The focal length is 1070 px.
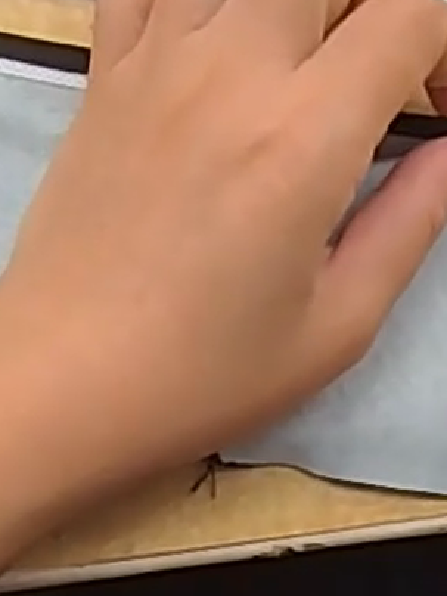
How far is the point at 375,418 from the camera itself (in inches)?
9.47

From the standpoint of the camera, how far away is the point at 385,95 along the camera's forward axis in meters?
0.203

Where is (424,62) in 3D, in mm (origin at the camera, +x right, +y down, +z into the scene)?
(38, -45, 208)

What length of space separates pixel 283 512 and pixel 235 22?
0.357 feet

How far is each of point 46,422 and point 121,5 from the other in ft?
0.287

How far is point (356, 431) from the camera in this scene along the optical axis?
0.241 m

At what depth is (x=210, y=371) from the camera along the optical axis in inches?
8.07

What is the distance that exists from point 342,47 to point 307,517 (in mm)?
106

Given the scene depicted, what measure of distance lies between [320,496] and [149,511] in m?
0.040

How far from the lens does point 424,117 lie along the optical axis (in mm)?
239

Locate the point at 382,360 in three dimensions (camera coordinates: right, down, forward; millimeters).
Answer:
(36, 14, 244)

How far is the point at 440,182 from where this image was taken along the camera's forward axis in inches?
9.07

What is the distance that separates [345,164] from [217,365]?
4.4cm

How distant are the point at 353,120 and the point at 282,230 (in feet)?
0.079

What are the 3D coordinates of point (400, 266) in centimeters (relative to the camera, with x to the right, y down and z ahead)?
(3.7, -0.6, 22.6)

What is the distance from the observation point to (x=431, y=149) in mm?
233

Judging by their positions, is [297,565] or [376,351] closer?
[376,351]

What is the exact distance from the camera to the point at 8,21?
24.5cm

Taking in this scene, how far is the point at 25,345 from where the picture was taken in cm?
20.7
